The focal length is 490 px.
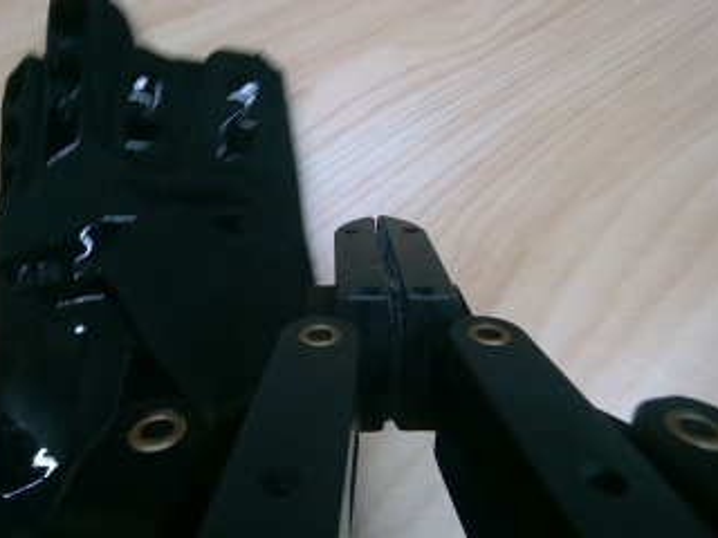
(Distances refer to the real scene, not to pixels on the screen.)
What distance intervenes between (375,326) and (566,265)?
11.0cm

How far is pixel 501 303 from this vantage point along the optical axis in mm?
164

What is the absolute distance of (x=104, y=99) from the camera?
15.6cm

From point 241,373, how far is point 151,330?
0.027 meters

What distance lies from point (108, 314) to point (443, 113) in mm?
137

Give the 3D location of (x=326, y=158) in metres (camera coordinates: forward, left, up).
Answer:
(0.176, 0.012, 0.040)

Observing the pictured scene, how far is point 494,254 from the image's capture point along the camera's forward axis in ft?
0.558

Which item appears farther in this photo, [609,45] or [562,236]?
[609,45]

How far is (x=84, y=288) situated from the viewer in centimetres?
13.7

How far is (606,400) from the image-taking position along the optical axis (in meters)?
0.157

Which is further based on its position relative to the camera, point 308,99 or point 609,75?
point 609,75

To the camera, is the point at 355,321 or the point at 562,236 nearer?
the point at 355,321

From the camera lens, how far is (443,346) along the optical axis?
0.081 metres

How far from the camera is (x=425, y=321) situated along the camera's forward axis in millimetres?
87

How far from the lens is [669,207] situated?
18.5 cm

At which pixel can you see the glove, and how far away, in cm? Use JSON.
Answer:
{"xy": [135, 225], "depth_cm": 14.3}

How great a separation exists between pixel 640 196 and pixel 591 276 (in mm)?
42

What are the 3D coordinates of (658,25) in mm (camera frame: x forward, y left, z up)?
(218, -132, 108)
